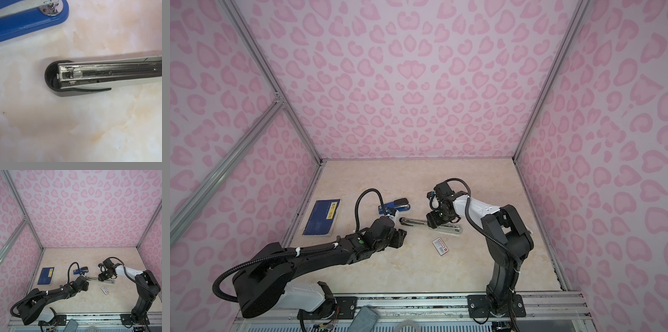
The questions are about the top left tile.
What's nearer the camera in this picture, point (134, 105) or point (57, 153)? Point (57, 153).
Can you tell how far point (133, 117) is from the camera? 16.5 centimeters.
For this image, determine the depth of point (77, 140). 15.1 centimeters.
What's the camera depth reading for point (86, 120)? 15.7 centimeters.
Report the depth value at point (9, 114). 15.0 centimeters.
